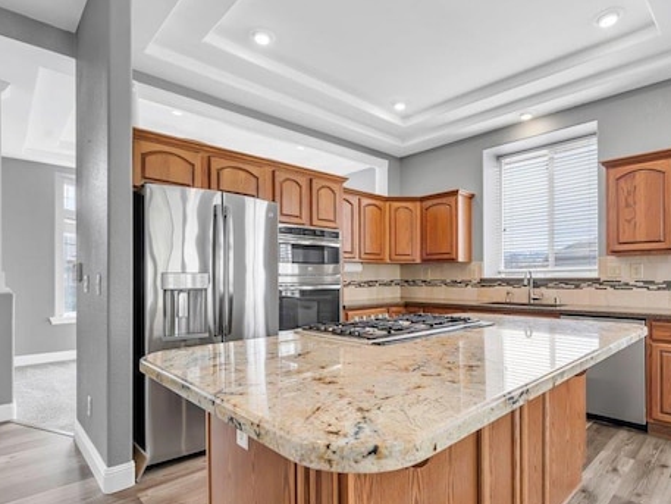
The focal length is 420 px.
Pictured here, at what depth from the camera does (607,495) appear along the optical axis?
2039mm

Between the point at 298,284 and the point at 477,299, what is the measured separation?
2.16m

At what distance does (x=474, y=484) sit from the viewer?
4.15ft

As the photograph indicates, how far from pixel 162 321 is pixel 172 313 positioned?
0.07 meters

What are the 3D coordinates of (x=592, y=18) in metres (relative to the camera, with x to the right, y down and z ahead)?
(1.78, -1.61, 2.75)

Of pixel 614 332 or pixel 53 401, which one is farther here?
pixel 53 401

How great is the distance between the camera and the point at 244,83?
3.81 meters

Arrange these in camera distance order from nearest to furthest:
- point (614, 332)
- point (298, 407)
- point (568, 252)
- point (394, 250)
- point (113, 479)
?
point (298, 407)
point (614, 332)
point (113, 479)
point (568, 252)
point (394, 250)

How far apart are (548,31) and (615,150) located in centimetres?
132

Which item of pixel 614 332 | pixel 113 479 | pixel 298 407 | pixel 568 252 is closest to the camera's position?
pixel 298 407

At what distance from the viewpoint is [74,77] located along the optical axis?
3.62 meters

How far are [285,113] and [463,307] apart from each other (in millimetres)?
2639

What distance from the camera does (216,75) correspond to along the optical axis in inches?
144

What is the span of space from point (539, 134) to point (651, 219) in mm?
1465

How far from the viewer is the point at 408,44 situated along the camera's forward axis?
10.7ft

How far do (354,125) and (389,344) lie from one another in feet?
11.7

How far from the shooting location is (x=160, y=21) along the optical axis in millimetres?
2895

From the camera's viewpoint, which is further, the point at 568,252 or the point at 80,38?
the point at 568,252

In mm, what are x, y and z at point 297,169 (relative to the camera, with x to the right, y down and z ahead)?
(-327, -747, 3933)

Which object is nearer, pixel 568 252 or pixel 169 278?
pixel 169 278

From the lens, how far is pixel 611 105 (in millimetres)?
3569

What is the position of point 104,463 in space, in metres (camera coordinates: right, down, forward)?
(-1.25, 1.17, 2.47)

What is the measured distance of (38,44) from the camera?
10.6 feet
